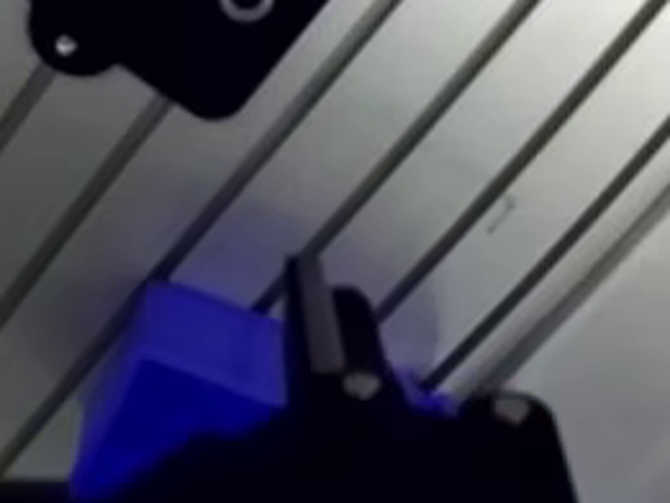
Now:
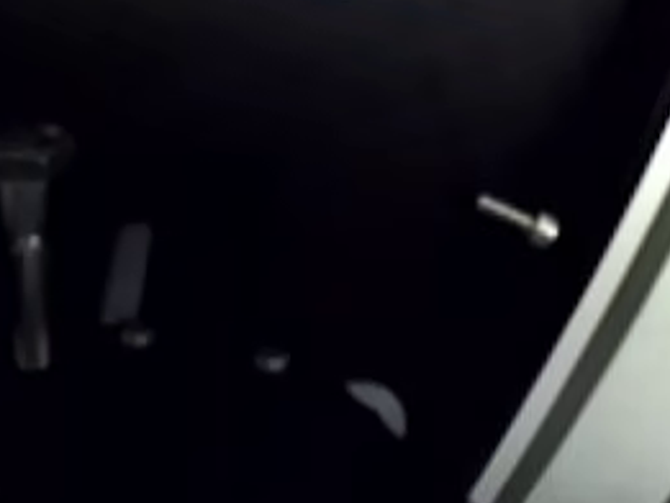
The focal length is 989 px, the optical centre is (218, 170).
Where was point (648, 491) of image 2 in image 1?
[402, 110]
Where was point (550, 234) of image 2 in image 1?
out of view
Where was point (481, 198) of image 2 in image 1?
out of view
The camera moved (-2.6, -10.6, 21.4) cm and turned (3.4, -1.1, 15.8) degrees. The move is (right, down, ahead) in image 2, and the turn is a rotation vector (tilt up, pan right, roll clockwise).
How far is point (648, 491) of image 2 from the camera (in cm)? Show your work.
Same point in image 1: (402, 110)
Lens distortion: too large to triangulate
Estimated depth ≈ 22.4 cm
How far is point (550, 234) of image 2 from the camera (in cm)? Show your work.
Same point in image 1: out of view, so can't triangulate
Estimated depth ≈ 18.4 cm
